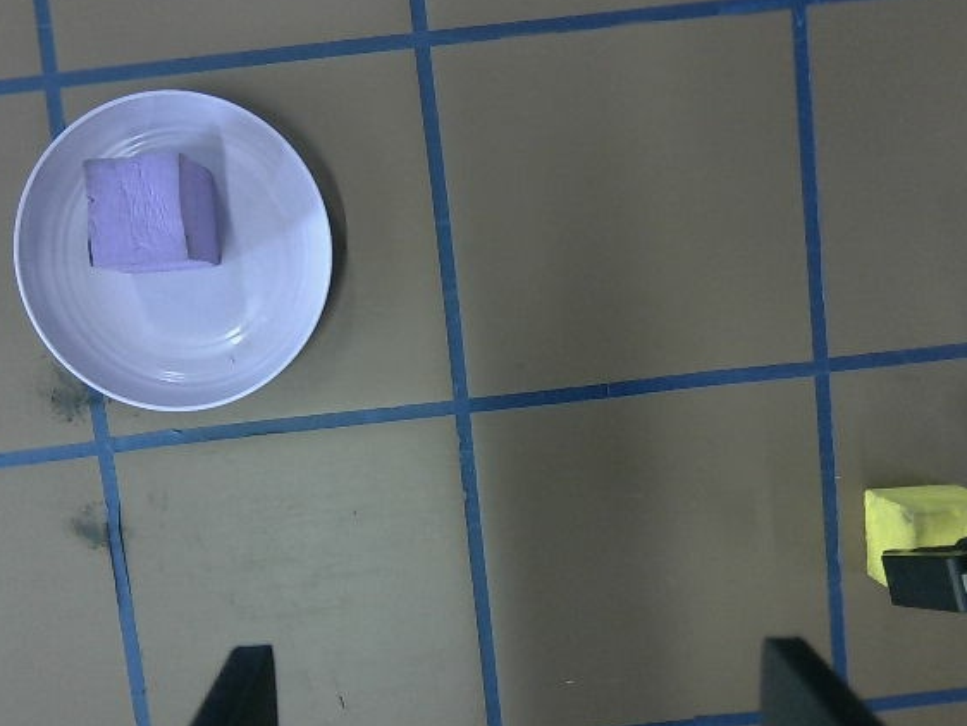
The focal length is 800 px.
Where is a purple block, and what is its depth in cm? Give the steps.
Pixel: (148, 214)
Endpoints: (88, 215), (219, 208)
Size in the image = √((219 − 88)² + (215 − 208)²) = 131 px
Physical size ≈ 8.1 cm
Distance = focal length × physical size / size in the image = 800 × 8.1 / 131 = 49.5 cm
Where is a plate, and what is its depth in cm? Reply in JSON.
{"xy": [224, 331], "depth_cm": 51.8}
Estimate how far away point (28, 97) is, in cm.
51.1
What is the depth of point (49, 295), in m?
0.502
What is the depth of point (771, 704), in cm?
14.0
